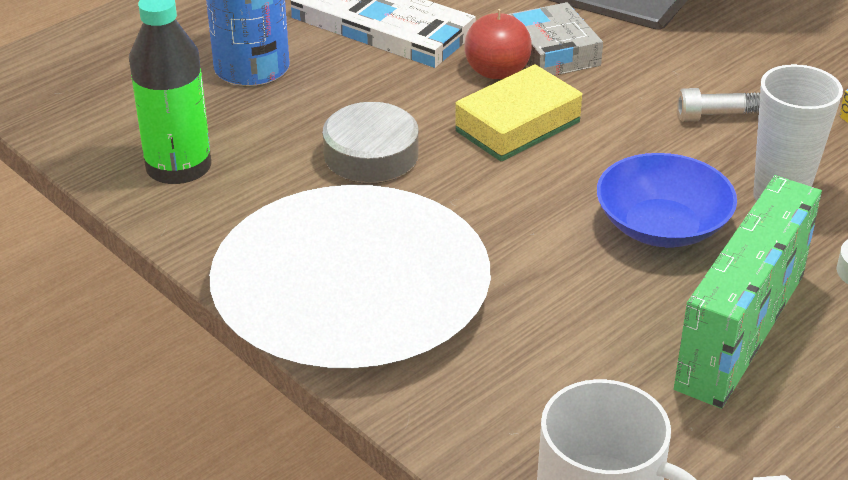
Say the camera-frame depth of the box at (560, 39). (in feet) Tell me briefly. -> I'd estimate 4.6 feet.
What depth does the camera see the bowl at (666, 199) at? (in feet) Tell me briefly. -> The camera is 4.1 feet from the bowl at (666, 199).
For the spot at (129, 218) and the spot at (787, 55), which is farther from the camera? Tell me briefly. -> The spot at (787, 55) is deeper.
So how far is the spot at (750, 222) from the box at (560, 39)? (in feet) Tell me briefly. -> That's roughly 1.3 feet.
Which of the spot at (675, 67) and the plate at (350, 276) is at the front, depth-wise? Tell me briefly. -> The plate at (350, 276) is closer.
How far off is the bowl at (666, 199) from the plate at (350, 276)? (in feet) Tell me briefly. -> 0.9 feet or so.
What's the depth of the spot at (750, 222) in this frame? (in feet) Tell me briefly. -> Estimated at 3.6 feet.
